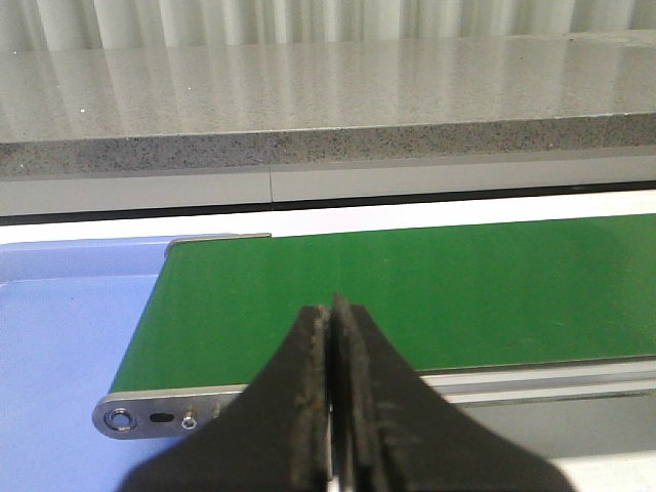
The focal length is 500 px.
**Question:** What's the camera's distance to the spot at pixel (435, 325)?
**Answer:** 29.1 centimeters

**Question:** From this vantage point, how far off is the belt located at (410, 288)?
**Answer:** 32.3 centimeters

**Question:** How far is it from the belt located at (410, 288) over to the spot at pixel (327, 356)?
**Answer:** 22.6 centimeters

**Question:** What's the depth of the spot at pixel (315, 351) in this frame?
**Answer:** 9.1 centimeters

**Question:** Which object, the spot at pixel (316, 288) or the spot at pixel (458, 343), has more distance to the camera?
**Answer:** the spot at pixel (316, 288)

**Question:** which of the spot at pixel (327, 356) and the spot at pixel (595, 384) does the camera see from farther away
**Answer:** the spot at pixel (595, 384)

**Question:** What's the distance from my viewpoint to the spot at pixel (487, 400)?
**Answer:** 27.2 centimeters

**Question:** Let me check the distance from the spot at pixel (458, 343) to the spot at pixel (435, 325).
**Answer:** 1.9 centimeters

